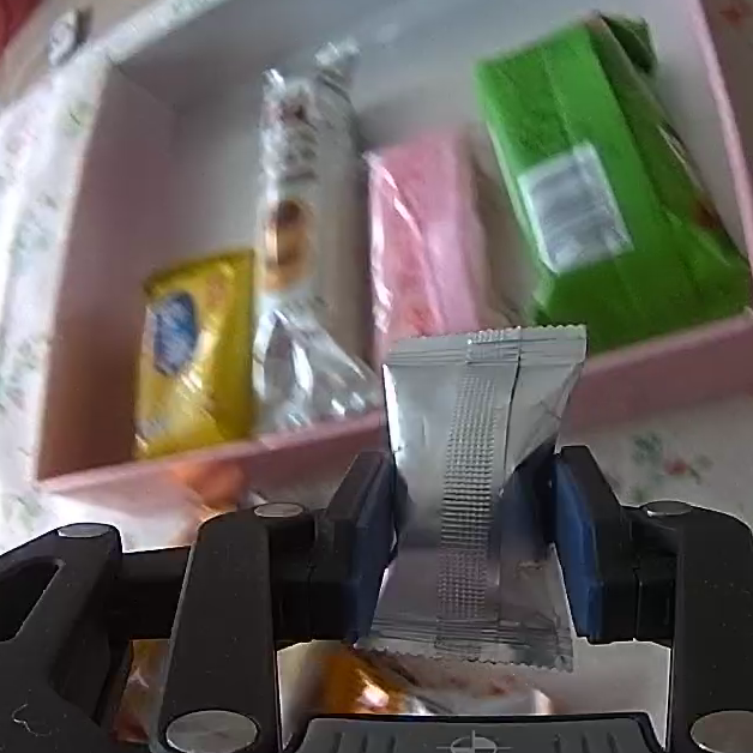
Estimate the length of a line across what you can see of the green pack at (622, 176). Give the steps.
True span: about 4.5 cm
Opposite edges: (514, 206), (688, 158)
Apparent span = sqrt((688 - 514)^2 + (206 - 158)^2) = 180 px
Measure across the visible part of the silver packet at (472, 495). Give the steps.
True span: about 4.8 cm
Opposite edges: (463, 663), (481, 331)
Apparent span = sqrt((481 - 463)^2 + (663 - 331)^2) = 332 px
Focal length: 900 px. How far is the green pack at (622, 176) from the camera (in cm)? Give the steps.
Distance = focal length * true span / apparent span = 900 * 4.5 / 180 = 22.5 cm
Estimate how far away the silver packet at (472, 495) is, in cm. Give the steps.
Distance = focal length * true span / apparent span = 900 * 4.8 / 332 = 13.0 cm
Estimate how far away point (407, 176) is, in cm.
26.3
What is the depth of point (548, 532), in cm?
11.9
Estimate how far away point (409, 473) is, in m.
0.12
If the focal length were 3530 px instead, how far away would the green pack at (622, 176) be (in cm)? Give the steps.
Distance = focal length * true span / apparent span = 3530 * 4.5 / 180 = 88.2 cm
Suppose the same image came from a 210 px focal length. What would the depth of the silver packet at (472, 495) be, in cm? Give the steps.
Distance = focal length * true span / apparent span = 210 * 4.8 / 332 = 3.0 cm
